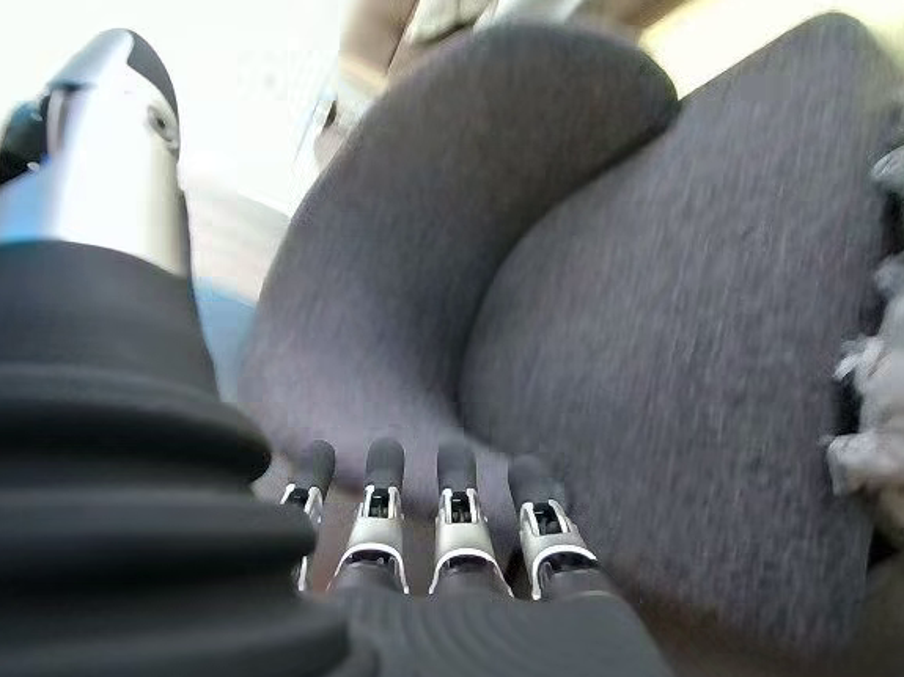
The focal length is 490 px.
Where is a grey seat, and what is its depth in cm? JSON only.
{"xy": [555, 259], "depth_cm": 72.3}
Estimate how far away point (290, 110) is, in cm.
186.2
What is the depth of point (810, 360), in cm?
38.7
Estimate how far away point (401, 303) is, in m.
0.880
